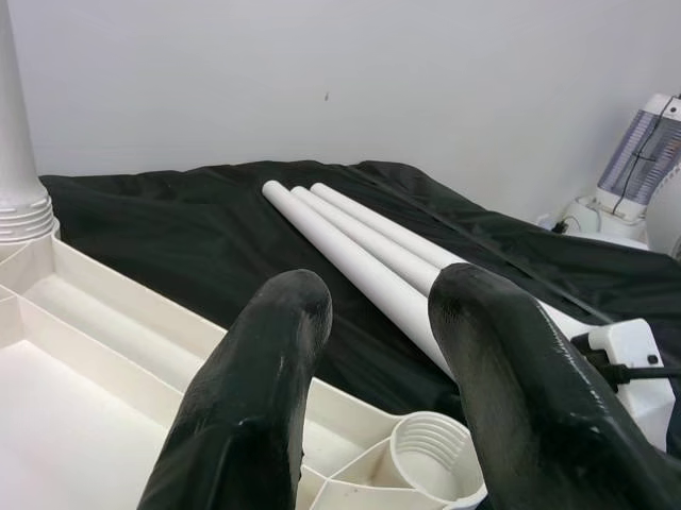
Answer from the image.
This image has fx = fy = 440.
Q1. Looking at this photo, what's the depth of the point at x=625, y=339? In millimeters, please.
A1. 248 mm from the camera.

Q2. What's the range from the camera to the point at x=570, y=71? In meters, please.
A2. Maybe 0.92 m.

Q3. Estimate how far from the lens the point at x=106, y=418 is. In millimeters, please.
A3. 241 mm from the camera.

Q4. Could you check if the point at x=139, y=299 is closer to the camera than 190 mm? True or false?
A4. False

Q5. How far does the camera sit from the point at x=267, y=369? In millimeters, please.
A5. Its depth is about 63 mm.

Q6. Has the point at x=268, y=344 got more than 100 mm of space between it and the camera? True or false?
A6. False

